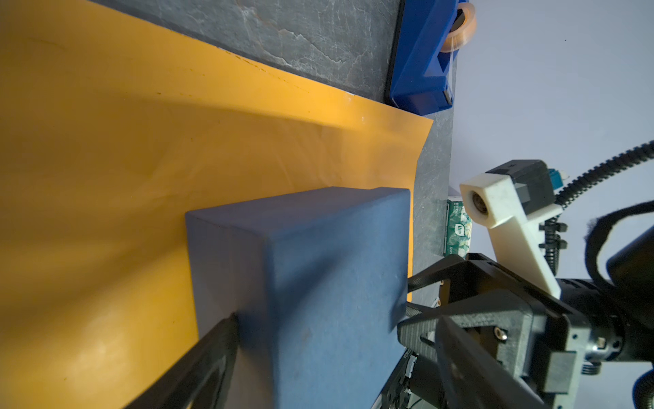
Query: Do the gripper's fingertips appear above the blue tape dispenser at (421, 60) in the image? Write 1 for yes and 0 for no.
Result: 0
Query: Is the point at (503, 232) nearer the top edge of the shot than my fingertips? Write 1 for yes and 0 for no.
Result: 1
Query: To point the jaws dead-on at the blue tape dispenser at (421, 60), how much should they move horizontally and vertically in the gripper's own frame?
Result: right 4.2 inches and up 4.1 inches
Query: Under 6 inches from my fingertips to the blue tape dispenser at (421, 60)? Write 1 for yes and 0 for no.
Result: 0
